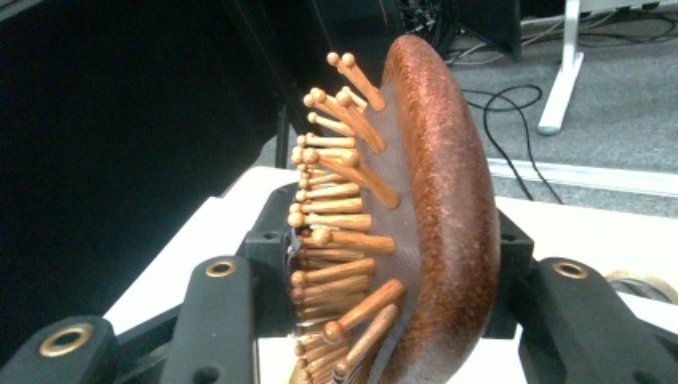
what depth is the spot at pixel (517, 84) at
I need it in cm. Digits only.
146.2
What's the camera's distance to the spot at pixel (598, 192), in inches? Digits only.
39.4
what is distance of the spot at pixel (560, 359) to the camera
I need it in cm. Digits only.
6.1
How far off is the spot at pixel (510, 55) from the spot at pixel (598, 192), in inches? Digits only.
30.3
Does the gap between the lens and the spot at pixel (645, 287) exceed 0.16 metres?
yes
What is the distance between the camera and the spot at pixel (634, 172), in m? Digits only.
1.002
